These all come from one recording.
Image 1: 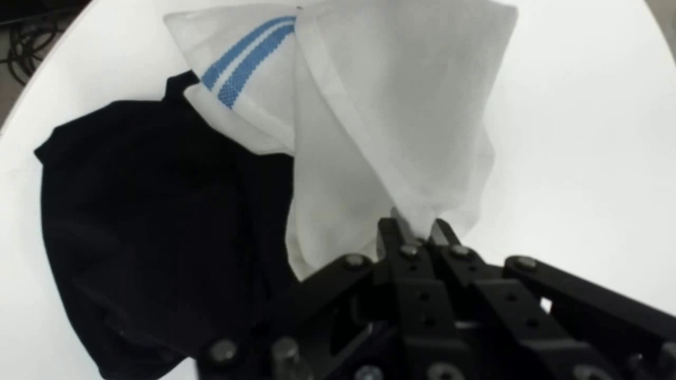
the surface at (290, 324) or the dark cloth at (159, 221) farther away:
dark cloth at (159, 221)
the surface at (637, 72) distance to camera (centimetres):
49.4
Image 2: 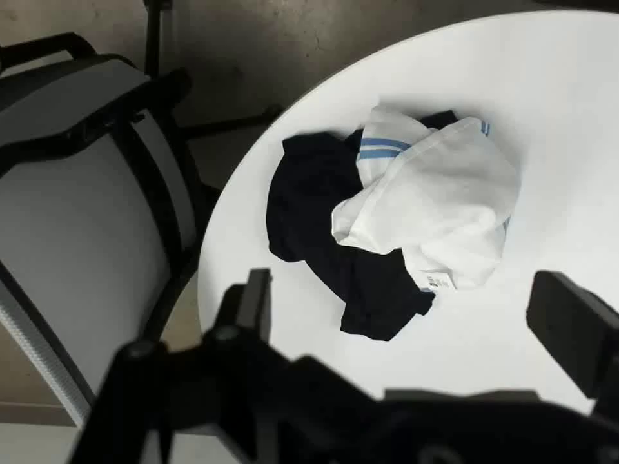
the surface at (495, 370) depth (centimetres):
76.5
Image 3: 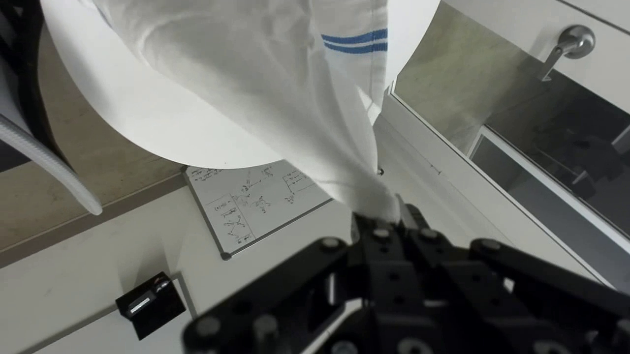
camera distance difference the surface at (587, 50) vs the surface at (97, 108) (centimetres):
24.4
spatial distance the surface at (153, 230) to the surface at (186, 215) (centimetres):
15.9
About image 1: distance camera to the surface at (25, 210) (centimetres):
25.9
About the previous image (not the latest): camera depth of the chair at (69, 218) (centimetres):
58.6
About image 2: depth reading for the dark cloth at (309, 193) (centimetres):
59.2
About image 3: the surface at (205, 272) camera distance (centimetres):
155.2
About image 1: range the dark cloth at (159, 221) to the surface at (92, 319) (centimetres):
9.1
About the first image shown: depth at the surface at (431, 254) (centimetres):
13.6
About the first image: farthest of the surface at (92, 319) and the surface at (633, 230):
surface at (633, 230)
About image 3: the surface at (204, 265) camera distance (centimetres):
157.0
